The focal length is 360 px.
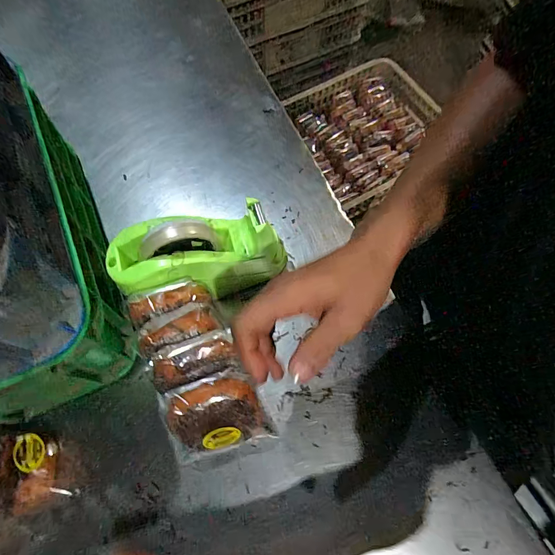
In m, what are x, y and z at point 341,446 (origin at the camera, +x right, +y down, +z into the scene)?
(0.073, 0.194, 0.401)

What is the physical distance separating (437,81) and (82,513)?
2329 mm

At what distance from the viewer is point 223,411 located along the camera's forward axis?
35.1cm

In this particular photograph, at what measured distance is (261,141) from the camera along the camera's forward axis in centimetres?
58.5

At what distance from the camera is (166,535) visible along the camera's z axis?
361 mm

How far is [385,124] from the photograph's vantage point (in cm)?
121.3

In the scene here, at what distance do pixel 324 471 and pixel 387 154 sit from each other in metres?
1.00

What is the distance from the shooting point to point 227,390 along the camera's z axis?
1.159 feet

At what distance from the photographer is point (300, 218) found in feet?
1.72

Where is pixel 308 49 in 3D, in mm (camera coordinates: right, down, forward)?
(108, -847, 1474)

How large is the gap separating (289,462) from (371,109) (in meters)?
1.17

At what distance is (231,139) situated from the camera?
1.917ft

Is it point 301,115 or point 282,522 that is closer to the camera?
point 282,522

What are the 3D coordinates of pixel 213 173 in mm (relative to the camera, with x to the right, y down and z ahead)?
(-98, -152, 552)

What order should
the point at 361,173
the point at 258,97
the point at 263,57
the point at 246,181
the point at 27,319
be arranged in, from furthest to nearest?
the point at 263,57
the point at 361,173
the point at 258,97
the point at 246,181
the point at 27,319

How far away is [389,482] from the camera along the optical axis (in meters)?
0.40

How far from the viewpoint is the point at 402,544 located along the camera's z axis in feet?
1.19

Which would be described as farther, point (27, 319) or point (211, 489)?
point (211, 489)

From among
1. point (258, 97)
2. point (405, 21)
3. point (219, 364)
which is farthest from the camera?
point (405, 21)

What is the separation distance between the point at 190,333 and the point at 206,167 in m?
0.29

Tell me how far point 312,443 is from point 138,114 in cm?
56.2

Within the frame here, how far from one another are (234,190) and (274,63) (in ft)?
3.73

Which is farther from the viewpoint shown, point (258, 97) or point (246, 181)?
point (258, 97)
